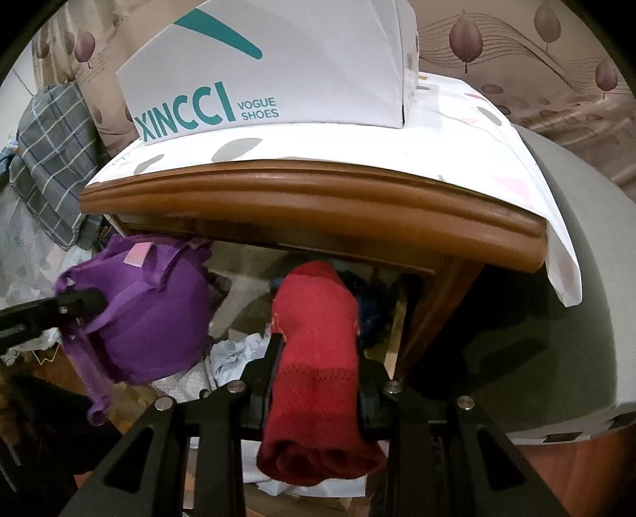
closer one (the point at (241, 292), the point at (386, 230)): The point at (386, 230)
farther from viewpoint the point at (328, 118) vs the point at (403, 308): The point at (403, 308)
point-to-point distance the point at (391, 148)–the point at (305, 286): 3 in
the point at (305, 286) z-depth: 5 in
